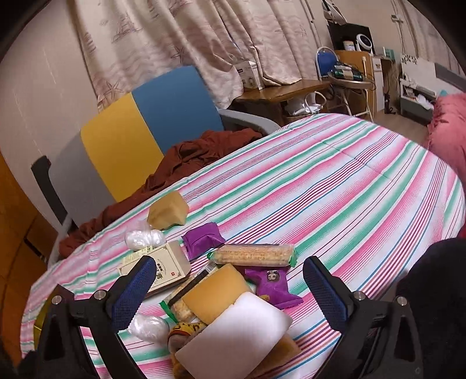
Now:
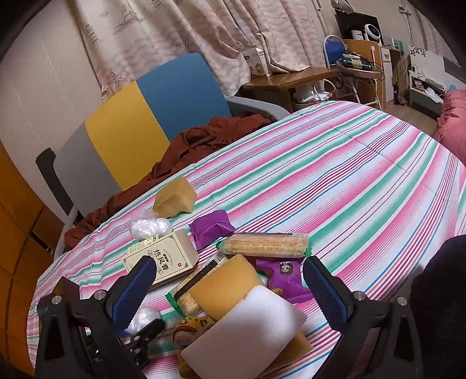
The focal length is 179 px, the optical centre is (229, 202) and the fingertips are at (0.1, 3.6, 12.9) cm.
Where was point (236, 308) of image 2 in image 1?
[226, 313]
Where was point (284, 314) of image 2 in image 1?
[270, 319]
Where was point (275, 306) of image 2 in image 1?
[262, 311]
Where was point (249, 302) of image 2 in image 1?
[237, 307]
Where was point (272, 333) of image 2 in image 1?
[259, 336]
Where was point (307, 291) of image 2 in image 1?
[293, 298]
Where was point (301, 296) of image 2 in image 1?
[287, 302]
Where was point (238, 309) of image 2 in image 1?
[227, 314]
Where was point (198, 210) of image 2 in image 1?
[190, 223]
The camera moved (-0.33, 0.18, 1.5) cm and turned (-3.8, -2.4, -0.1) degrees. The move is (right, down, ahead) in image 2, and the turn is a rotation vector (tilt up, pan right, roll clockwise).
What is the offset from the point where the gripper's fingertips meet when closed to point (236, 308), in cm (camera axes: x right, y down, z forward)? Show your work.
Match in image 1: (226, 313)
Lens distortion: too large to triangulate
Depth by eye ~ 13.7 cm
Right of the camera ~ 0.7 cm
Down from the camera ~ 9.2 cm
Offset = (right, down, depth) - fingertips = (0.7, 9.2, 13.7) - (0.1, 3.6, 12.9) = (0.6, 5.6, 0.8) cm
Between the fingers? no
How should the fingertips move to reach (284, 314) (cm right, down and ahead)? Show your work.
Match in image 1: (270, 319)
Lens distortion: too large to triangulate
Depth by eye ~ 12.3 cm
Right of the camera ~ 4.6 cm
Down from the camera ~ 9.3 cm
Offset = (right, down, depth) - fingertips = (4.6, 9.3, 12.3) - (0.1, 3.6, 12.9) = (4.5, 5.7, -0.6) cm
Between the fingers? no
